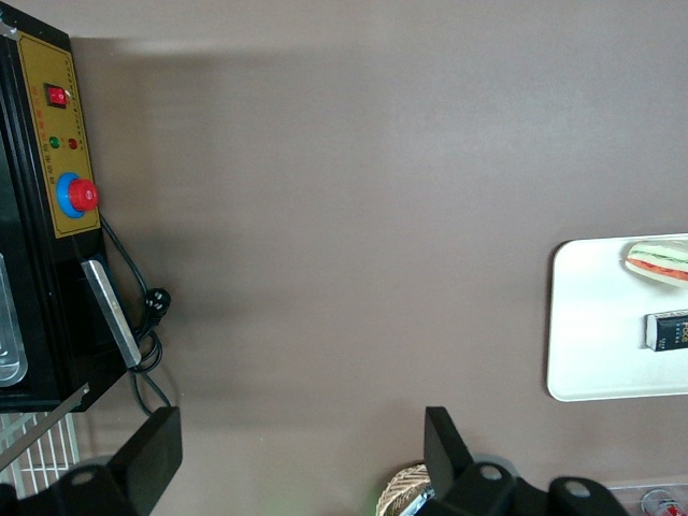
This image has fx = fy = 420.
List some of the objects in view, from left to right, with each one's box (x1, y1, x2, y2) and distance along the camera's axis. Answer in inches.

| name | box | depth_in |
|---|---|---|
| black machine | [0, 2, 131, 413] | 18.4 |
| white wire rack | [0, 413, 80, 499] | 25.6 |
| wicker basket | [376, 463, 430, 516] | 25.2 |
| white tray | [547, 233, 688, 402] | 24.8 |
| sandwich | [625, 240, 688, 289] | 21.8 |

